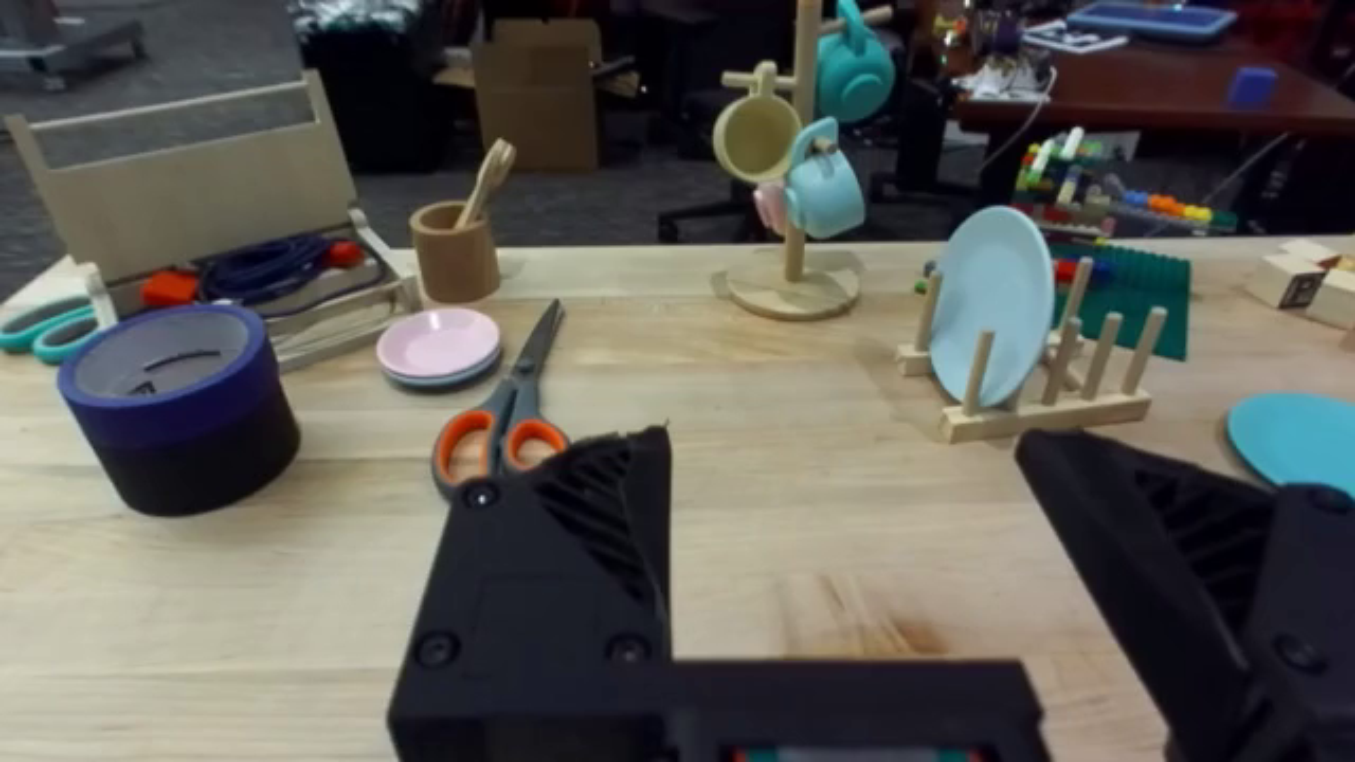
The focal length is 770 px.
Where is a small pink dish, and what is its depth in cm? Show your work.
Location: (439, 341)
Opposite edges: (377, 349), (499, 336)
Apparent size = sqrt((499 - 377)**2 + (349 - 336)**2) = 123 px
Physical size ~ 7.8 cm
Depth = focal length * physical size / apparent size = 770 * 7.8 / 123 = 48.8 cm
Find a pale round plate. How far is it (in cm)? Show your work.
Location: (996, 265)
Opposite edges: (985, 405), (1001, 209)
Apparent size = sqrt((1001 - 985)**2 + (405 - 209)**2) = 197 px
Physical size ~ 11.2 cm
Depth = focal length * physical size / apparent size = 770 * 11.2 / 197 = 43.8 cm
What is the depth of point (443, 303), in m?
0.59
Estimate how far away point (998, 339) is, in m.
0.44
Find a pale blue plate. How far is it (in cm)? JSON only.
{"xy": [1292, 430], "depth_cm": 44.8}
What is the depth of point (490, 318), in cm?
53.1
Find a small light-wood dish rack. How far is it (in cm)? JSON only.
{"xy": [1093, 409], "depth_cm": 45.2}
